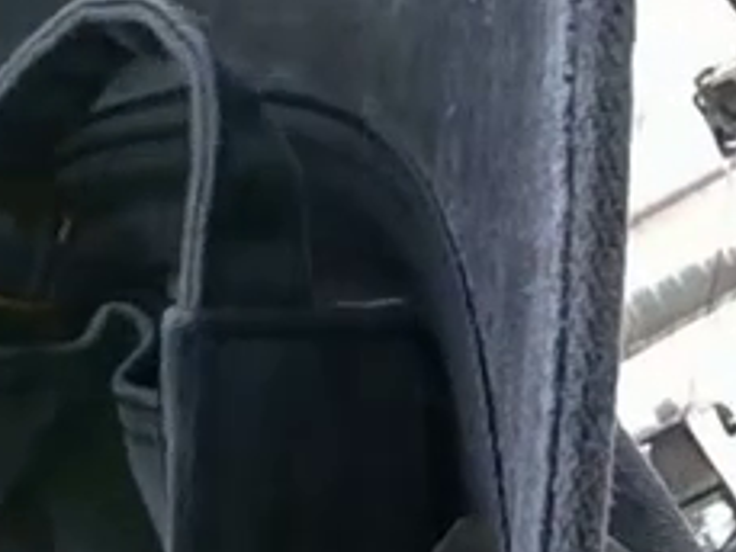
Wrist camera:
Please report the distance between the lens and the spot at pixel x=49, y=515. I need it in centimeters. 16.9 cm
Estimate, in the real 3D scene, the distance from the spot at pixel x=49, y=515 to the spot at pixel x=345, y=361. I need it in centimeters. 6.9 cm
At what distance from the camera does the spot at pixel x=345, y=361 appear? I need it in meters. 0.130 m
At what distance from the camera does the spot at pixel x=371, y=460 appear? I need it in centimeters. 13.0 cm
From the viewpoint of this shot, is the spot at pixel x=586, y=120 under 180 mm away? Yes
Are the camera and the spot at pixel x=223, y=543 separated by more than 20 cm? No
